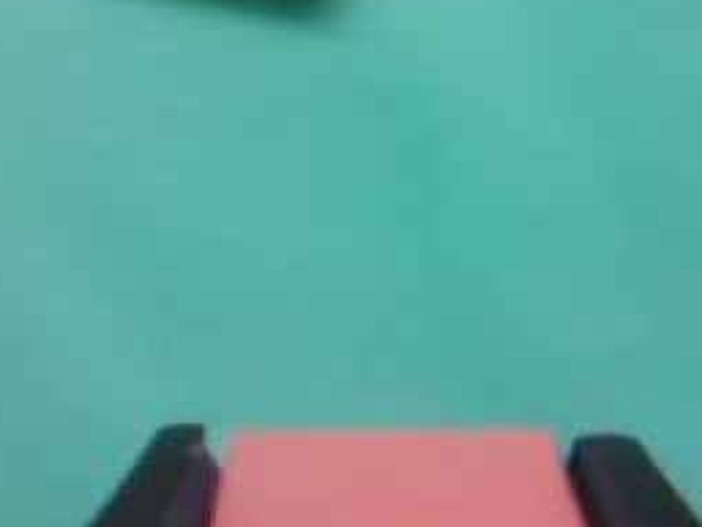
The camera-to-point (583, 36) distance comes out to 17.8 centimetres.
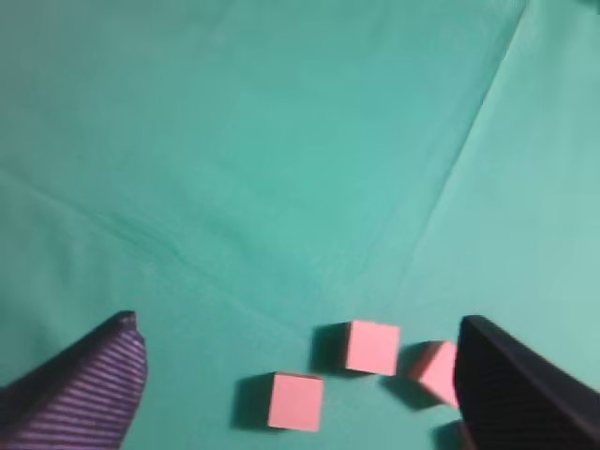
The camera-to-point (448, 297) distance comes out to 32.6 centimetres.
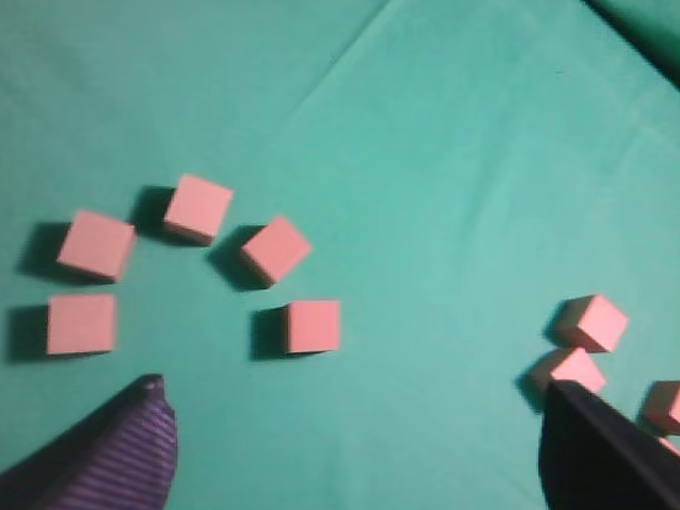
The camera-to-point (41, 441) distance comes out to 34.7 centimetres.
